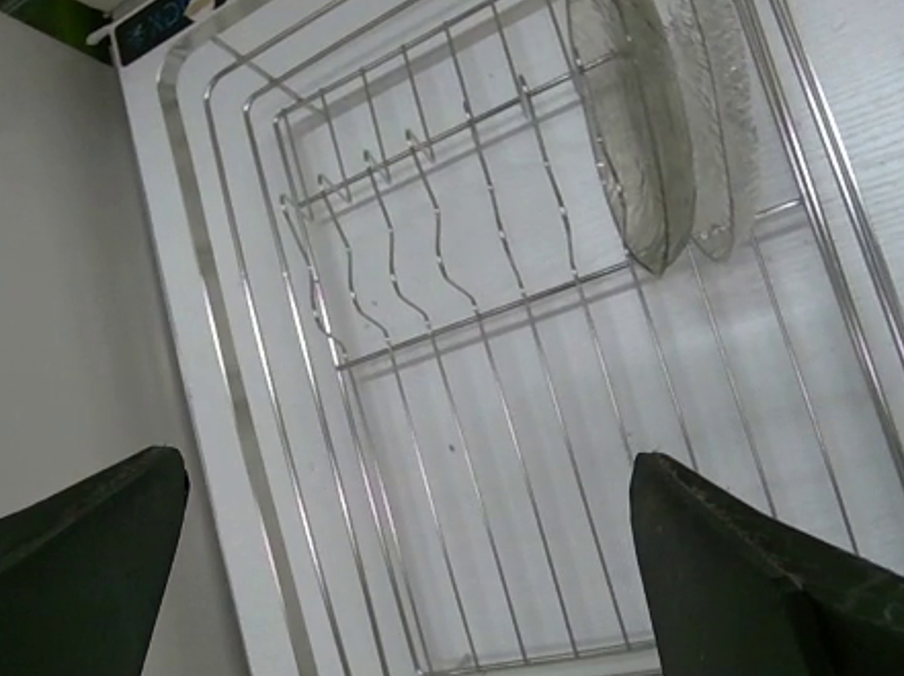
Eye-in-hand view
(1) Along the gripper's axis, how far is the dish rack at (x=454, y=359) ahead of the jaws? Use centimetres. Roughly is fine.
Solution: 24
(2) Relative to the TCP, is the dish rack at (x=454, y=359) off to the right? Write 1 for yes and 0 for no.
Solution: 1
